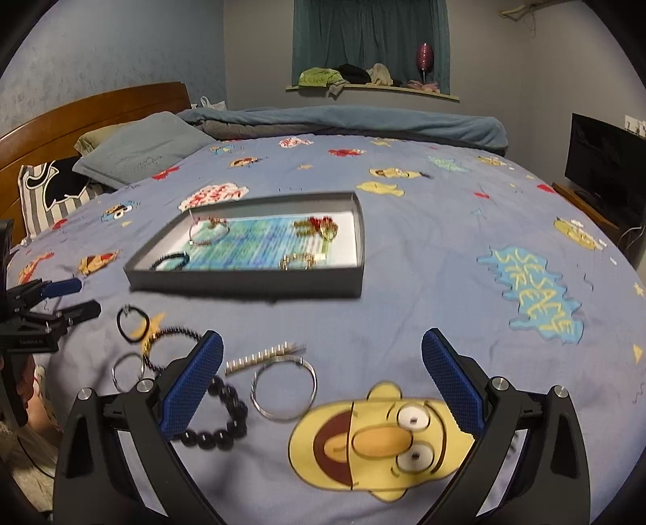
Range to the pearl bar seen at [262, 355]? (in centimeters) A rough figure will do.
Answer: Estimated at 18 centimeters.
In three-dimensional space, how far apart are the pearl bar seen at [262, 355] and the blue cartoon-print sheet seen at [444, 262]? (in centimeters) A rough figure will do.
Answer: 22 centimeters or so.
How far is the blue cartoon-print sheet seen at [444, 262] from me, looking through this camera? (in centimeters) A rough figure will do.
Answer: Maybe 26 centimeters.
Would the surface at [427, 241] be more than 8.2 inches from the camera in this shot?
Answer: yes
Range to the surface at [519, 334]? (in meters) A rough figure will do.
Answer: It's roughly 0.17 meters from the lens.
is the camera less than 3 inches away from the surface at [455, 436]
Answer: no
